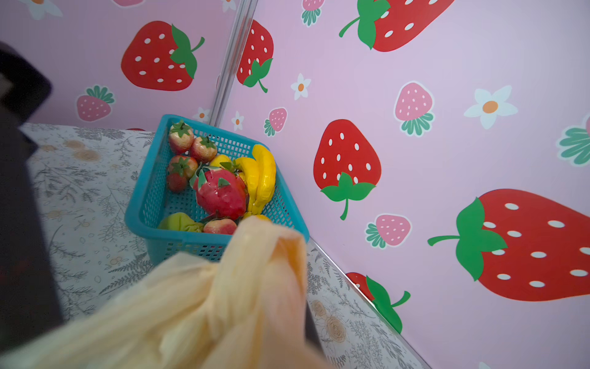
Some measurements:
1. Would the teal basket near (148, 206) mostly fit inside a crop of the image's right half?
no
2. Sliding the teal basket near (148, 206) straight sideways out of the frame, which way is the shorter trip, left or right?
left
